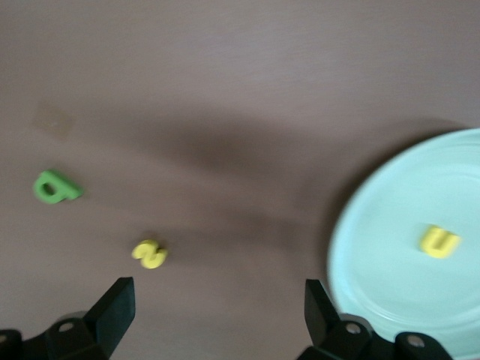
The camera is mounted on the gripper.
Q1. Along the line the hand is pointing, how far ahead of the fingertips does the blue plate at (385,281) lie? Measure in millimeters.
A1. ~81 millimeters.

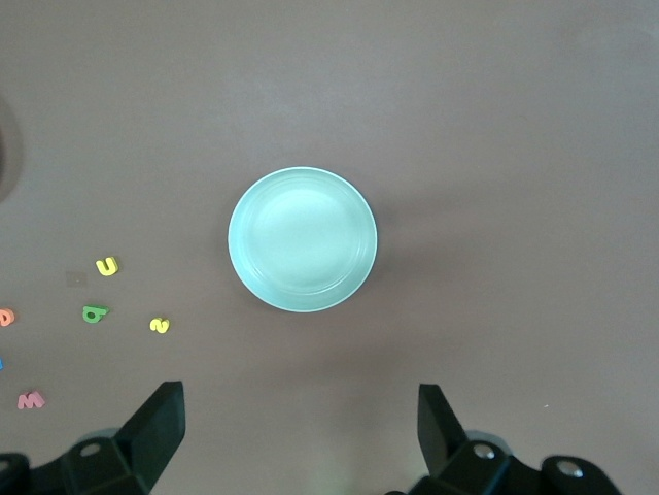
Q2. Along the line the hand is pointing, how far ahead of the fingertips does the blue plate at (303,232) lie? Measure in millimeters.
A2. ~395 millimeters.

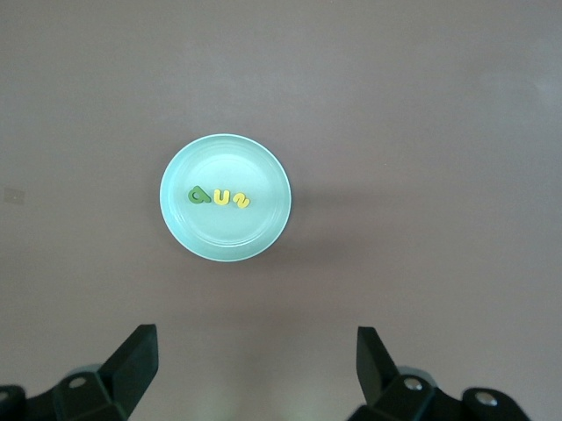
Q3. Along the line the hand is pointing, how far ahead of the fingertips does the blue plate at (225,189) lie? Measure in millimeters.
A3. ~381 millimeters.

